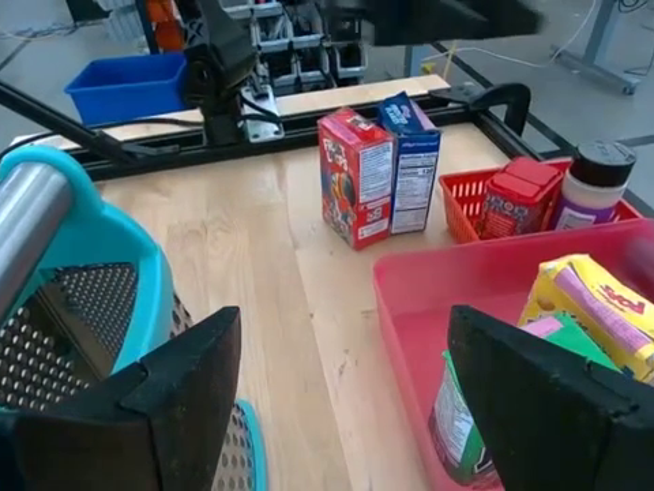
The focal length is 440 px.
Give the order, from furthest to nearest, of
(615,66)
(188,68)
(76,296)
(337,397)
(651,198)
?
(615,66) → (651,198) → (188,68) → (337,397) → (76,296)

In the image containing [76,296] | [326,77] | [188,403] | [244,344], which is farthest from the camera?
[326,77]

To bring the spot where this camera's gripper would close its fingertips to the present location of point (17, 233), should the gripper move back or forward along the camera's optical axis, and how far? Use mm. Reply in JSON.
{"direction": "forward", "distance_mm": 31}

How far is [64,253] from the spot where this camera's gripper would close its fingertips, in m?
0.147

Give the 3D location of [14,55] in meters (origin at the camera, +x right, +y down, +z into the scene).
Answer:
(-2.563, -1.559, 3.430)

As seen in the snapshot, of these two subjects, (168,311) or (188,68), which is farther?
(188,68)

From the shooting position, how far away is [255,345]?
0.386m

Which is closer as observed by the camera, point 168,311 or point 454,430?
point 168,311

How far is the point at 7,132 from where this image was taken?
2418 millimetres

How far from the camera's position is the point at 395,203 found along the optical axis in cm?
45.1

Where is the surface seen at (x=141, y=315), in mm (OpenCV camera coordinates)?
(-73, 27, 168)

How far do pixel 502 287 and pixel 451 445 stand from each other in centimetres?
19.4

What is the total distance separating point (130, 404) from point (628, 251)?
43.9cm

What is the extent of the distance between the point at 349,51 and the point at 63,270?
220.8 centimetres

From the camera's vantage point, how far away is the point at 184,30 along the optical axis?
0.525 metres

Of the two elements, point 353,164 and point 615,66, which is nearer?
point 353,164

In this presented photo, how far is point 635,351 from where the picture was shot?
22.5cm

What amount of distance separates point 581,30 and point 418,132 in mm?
3540

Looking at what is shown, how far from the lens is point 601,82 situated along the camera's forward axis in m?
2.696

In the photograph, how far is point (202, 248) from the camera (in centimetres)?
48.3

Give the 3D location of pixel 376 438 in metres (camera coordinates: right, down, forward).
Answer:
(0.036, 0.140, 0.322)

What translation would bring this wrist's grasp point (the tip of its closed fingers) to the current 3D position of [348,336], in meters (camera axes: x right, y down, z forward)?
(0.014, 0.061, 0.281)

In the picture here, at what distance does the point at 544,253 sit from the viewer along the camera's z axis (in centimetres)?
38.6

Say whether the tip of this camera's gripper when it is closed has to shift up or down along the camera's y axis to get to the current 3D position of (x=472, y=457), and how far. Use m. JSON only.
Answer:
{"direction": "down", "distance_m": 0.096}

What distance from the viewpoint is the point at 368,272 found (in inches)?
17.67

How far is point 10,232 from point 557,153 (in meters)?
2.381

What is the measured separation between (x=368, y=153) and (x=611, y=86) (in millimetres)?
2883
